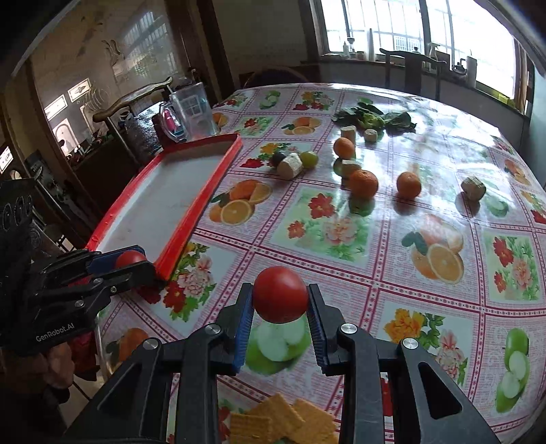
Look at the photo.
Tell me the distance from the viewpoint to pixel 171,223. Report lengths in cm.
Pixel 171,223 sits about 26.6 cm away.
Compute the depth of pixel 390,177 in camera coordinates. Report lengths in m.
Roughly 0.255 m from the viewpoint.
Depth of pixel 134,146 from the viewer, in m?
I'd estimate 0.658 m.
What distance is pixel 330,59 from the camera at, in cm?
Looks like 115.1 cm.
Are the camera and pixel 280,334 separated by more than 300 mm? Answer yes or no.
no
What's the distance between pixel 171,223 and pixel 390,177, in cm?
Somewhere around 31.2 cm.
